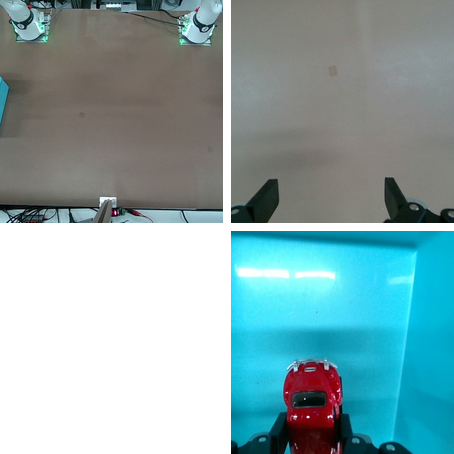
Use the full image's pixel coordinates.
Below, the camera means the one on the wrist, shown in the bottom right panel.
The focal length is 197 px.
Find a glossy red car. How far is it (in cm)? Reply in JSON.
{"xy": [312, 404], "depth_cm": 13.7}
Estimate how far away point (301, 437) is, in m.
0.135
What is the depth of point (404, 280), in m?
0.221
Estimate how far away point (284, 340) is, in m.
0.222
